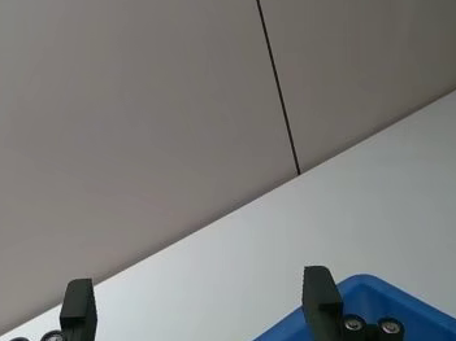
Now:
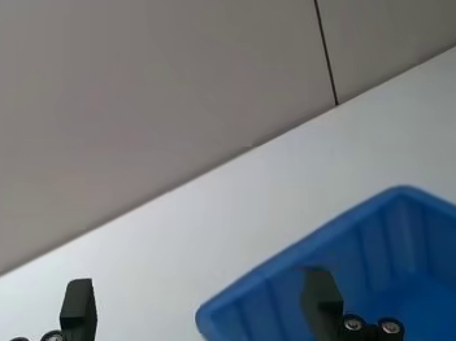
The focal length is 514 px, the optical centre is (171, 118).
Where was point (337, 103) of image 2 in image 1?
[298, 171]
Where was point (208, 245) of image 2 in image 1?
[168, 330]
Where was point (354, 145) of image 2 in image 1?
[315, 219]
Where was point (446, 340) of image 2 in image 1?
out of view
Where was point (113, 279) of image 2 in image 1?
out of view
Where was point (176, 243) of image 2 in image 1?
[134, 327]
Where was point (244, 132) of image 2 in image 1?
[206, 204]
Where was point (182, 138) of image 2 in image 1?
[142, 211]
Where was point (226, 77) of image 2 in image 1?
[187, 148]
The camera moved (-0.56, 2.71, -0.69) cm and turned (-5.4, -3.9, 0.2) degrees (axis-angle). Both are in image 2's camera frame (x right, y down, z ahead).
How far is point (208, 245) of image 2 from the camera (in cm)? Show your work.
In image 1: (168, 330)
Lens distortion: small
Without the rotation = (168, 330) rotated by (5.4, 3.9, -0.2) degrees = (203, 276)
Parallax in y = 276 - 245 = 31 px
Pixels from centre = 276 - 118 = 158 px
Depth = (focal length * move down - pixels from centre * move ahead) / parallax = (514 * 2.71 - 158 * (-0.69)) / 31 = (1392.94 - (-109.02)) / 31 = 1501.96 / 31 = 48.5 cm
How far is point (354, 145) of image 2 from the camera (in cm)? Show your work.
In image 1: (315, 219)
Lens distortion: small
Without the rotation = (315, 219) rotated by (5.4, 3.9, -0.2) degrees = (351, 171)
Parallax in y = 171 - 145 = 26 px
Pixels from centre = 171 - 118 = 53 px
Depth = (focal length * move down - pixels from centre * move ahead) / parallax = (514 * 2.71 - 53 * (-0.69)) / 26 = (1392.94 - (-36.57)) / 26 = 1429.51 / 26 = 55.0 cm
